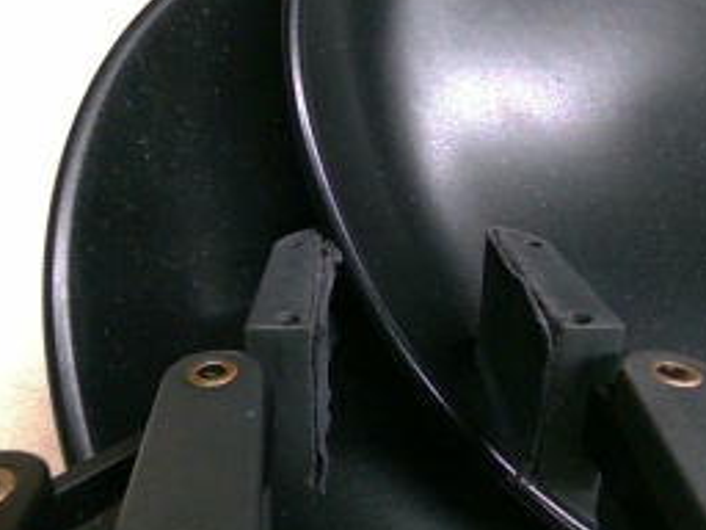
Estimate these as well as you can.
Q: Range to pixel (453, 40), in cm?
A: Around 14.1 centimetres
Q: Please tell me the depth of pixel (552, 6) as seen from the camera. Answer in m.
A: Around 0.162 metres
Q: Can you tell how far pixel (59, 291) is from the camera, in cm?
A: Around 9.3 centimetres
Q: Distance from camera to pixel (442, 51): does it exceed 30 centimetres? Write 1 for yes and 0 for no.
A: 0
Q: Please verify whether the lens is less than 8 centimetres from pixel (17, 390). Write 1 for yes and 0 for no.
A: 0
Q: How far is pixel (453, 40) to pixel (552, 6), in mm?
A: Around 41 millimetres
